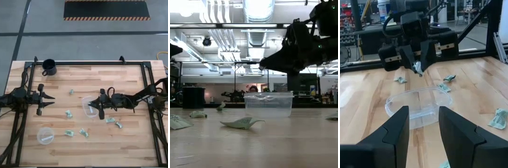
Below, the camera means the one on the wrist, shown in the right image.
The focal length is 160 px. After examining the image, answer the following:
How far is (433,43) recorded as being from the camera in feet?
1.140

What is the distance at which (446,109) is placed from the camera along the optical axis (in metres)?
0.100

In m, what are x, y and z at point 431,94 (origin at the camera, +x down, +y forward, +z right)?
(0.030, 0.465, 0.020)

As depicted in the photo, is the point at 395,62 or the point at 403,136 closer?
the point at 403,136

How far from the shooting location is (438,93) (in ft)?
1.528

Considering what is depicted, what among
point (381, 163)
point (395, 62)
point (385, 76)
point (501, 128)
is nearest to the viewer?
point (381, 163)

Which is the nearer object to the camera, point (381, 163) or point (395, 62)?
point (381, 163)

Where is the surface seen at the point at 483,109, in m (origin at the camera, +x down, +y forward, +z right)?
(0.062, 0.384, 0.142)

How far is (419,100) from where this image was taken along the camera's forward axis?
436 mm

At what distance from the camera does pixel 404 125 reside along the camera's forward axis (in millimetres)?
77

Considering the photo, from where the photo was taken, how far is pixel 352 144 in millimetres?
305

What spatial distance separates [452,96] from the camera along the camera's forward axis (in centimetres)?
44.2

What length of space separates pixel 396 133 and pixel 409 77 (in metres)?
0.527

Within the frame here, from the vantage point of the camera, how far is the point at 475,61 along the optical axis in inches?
27.09

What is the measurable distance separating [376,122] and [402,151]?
1.023 feet

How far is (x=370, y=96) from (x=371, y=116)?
0.101 metres

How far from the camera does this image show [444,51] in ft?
1.252

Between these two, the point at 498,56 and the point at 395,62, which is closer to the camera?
the point at 395,62

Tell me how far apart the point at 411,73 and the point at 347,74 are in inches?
11.68

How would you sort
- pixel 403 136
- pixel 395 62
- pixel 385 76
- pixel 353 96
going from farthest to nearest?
pixel 385 76, pixel 353 96, pixel 395 62, pixel 403 136

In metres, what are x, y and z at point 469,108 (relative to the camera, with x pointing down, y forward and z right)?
(0.060, 0.392, 0.112)

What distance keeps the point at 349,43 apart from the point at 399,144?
3.767 m

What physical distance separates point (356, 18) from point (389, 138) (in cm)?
106.6
